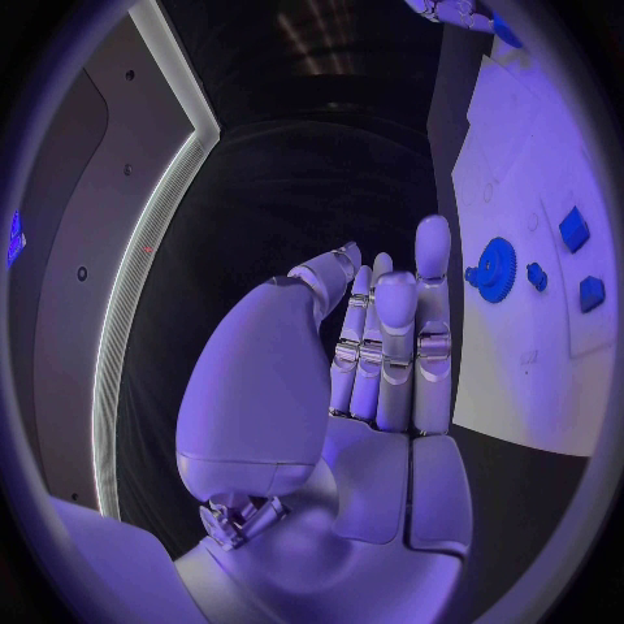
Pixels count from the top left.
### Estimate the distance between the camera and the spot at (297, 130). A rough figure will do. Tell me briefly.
Approximately 35 inches.

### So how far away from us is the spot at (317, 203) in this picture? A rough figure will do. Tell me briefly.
I'd say 29 inches.

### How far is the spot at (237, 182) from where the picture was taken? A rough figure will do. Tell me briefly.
The spot at (237, 182) sits about 35 inches away.

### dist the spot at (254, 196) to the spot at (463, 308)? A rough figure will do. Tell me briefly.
Roughly 37 inches.

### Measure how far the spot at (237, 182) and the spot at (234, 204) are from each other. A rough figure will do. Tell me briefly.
It comes to 6 inches.

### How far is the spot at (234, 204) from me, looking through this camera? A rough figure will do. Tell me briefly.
33 inches or so.

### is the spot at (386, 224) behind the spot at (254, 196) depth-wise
no

